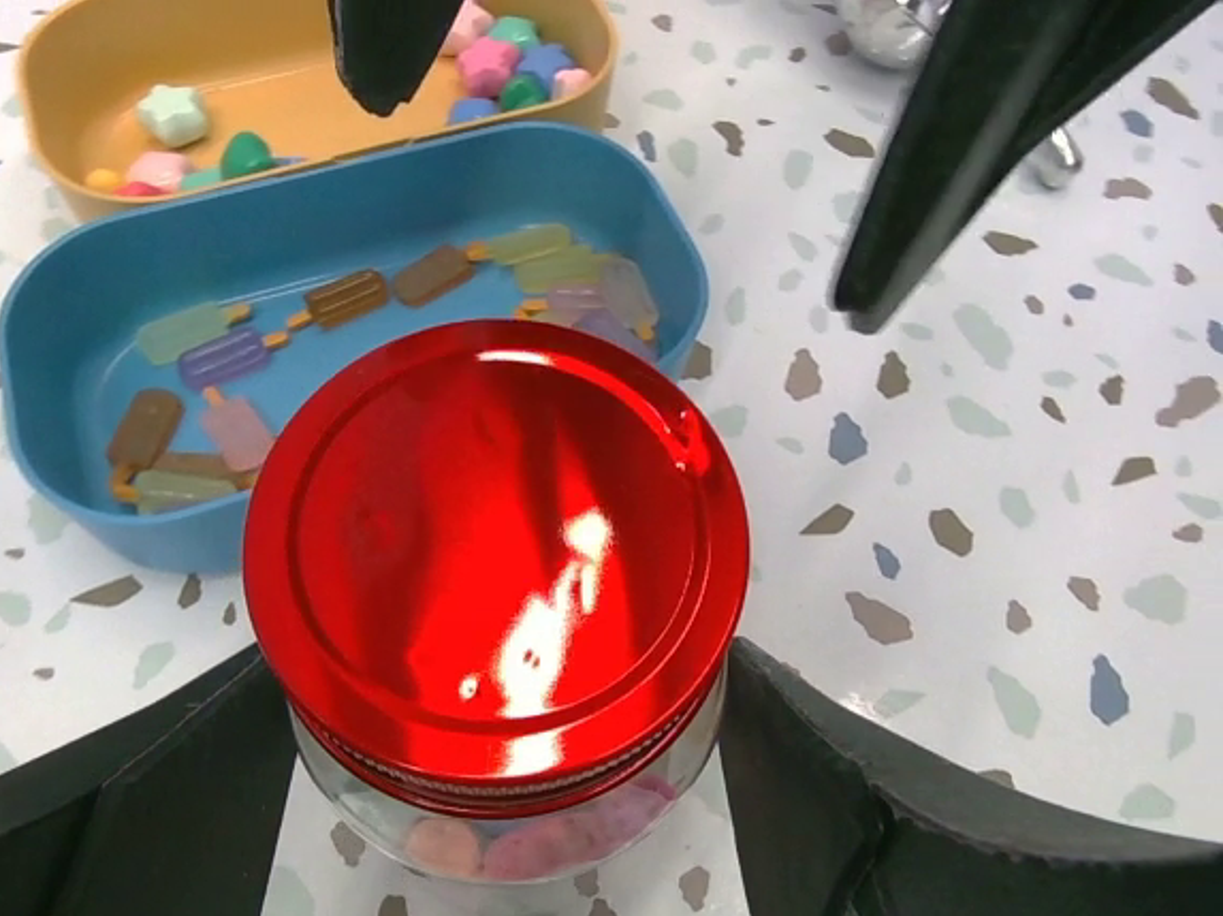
- the red lid at (500,526) est. width (mm): 60
- distance camera to the red lid at (500,526) (mm): 101
